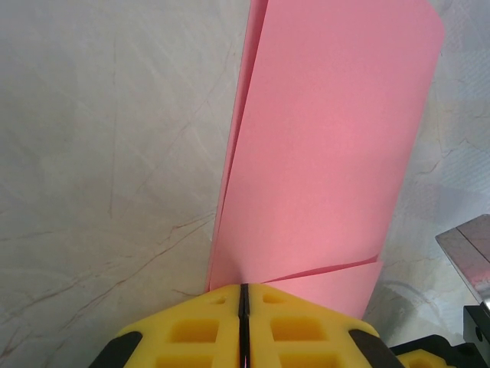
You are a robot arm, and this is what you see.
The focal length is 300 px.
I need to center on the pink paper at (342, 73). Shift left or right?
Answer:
Hmm, right.
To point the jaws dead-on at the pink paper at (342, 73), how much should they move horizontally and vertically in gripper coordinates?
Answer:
The gripper should go 34 millimeters to the right and 62 millimeters up.
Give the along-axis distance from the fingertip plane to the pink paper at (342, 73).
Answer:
40 millimeters more.
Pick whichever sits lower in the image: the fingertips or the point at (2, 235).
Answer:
In the image, the fingertips appear lower than the point at (2, 235).
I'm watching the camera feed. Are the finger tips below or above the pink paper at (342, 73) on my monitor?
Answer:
The finger tips appear below the pink paper at (342, 73) in the camera image.
